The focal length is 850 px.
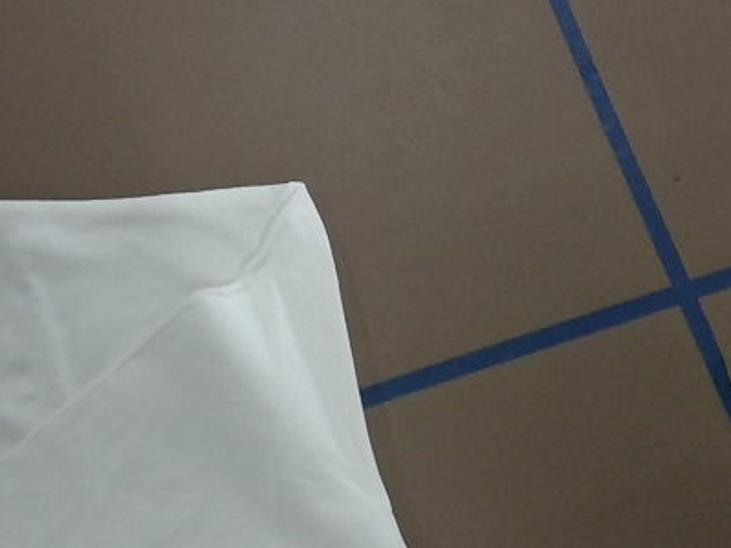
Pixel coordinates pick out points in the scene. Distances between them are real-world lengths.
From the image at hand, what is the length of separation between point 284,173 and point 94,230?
0.337ft

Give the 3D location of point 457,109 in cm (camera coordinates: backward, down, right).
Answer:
(-45.5, -8.9, 4.9)

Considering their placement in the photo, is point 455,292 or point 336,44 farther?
point 336,44

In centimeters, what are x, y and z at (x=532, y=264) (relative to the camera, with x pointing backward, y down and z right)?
(-43.5, -0.5, 8.5)

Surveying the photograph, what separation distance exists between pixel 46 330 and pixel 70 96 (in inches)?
5.07

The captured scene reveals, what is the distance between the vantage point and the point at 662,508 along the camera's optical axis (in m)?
0.408

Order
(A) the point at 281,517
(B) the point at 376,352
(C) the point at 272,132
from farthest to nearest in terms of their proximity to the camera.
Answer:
(C) the point at 272,132 → (B) the point at 376,352 → (A) the point at 281,517

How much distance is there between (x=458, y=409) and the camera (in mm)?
417

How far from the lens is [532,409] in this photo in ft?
1.371

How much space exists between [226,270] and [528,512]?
188mm

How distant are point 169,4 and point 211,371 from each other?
8.18 inches

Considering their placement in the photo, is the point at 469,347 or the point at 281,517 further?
the point at 469,347

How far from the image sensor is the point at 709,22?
1.543ft

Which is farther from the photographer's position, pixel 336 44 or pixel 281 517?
pixel 336 44

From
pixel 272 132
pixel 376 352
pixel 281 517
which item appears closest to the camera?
pixel 281 517

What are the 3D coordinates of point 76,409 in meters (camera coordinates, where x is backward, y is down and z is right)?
(-0.413, 0.066, -0.141)

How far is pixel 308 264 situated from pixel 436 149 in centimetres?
9.3

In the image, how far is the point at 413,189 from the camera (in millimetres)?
444

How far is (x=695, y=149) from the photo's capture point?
0.452m

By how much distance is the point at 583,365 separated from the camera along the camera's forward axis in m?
0.424

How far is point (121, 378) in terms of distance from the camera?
1.366 ft

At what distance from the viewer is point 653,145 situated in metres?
0.452

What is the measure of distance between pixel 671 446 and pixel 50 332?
0.309 m
